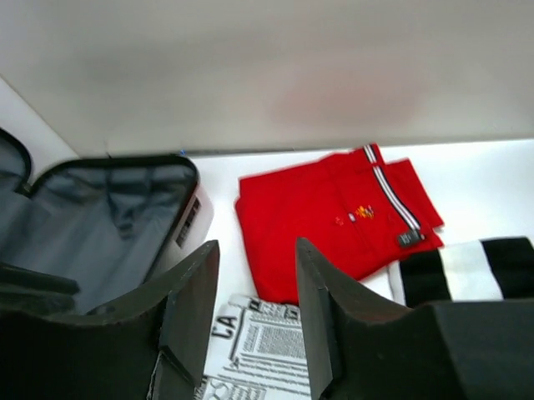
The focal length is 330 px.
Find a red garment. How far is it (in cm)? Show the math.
Pixel: (349, 202)
Edge pixels: (245, 247), (428, 198)
Size in the image = sqrt((428 - 245)**2 + (247 - 198)**2) = 189 px
Actual size ~ 31.9 cm
Distance = focal length * actual size / size in the image = 330 * 31.9 / 189 = 55.7 cm
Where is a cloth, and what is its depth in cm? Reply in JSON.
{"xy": [492, 268], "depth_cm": 44.9}
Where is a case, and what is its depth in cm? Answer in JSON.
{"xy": [97, 221], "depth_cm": 71.9}
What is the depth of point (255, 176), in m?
0.674
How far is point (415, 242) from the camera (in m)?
0.488
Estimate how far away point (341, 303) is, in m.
0.075
